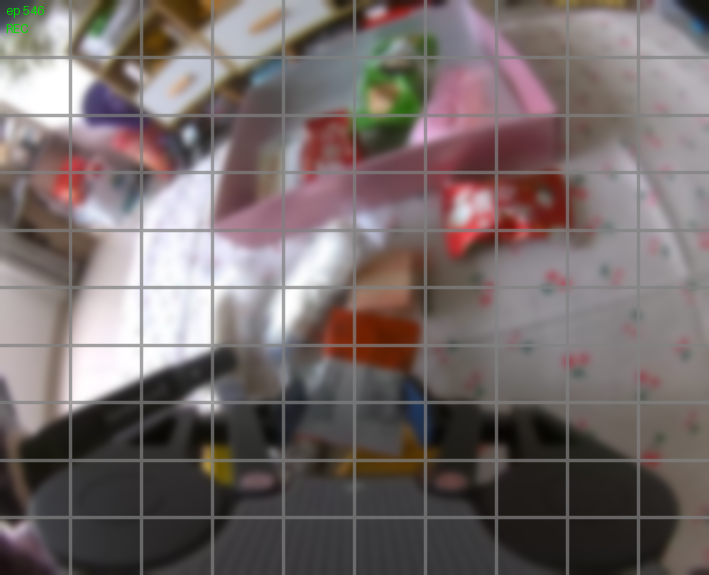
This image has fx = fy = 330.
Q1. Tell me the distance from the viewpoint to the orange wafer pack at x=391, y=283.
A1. 0.177 meters

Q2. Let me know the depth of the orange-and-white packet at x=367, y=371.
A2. 0.122 meters

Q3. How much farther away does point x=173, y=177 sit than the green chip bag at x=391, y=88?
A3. 1.033 meters

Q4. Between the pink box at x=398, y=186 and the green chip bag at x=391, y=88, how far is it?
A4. 0.080 meters

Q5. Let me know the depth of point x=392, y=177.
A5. 0.190 meters

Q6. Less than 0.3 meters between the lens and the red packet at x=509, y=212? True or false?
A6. true

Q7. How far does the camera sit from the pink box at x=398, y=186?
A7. 0.198 meters

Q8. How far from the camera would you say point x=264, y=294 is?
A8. 0.246 meters

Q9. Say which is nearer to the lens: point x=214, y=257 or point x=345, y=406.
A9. point x=345, y=406

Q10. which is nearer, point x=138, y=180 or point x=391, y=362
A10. point x=391, y=362

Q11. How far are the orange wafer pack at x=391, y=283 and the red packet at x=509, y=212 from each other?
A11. 0.075 meters

